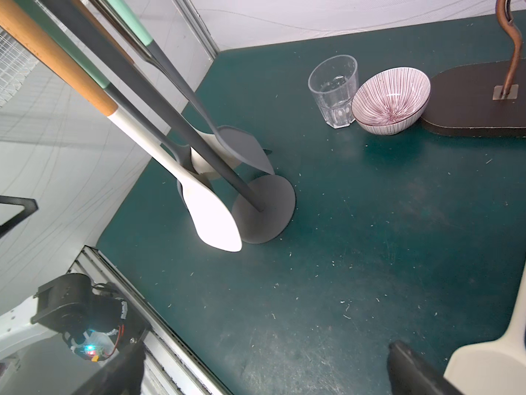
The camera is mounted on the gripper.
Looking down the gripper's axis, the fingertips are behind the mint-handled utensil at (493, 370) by 0.088 m.
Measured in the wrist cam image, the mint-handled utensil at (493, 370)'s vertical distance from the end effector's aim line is 0.140 m down.
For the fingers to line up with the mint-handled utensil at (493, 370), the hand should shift 0.217 m to the right.
